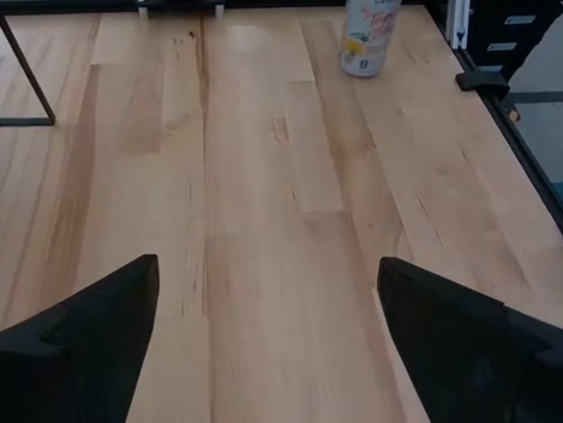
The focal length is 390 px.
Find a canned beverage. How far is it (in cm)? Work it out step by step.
Location: (373, 12)
Opposite edges: (344, 27), (391, 35)
Span in pixels = √((391 - 344)² + (35 - 27)²) = 48 px
True span ≈ 5.3 cm
Distance = focal length × true span / span in pixels = 390 × 5.3 / 48 = 43.1 cm
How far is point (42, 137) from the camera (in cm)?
41.5
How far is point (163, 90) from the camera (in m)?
0.460
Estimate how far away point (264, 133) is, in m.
0.424
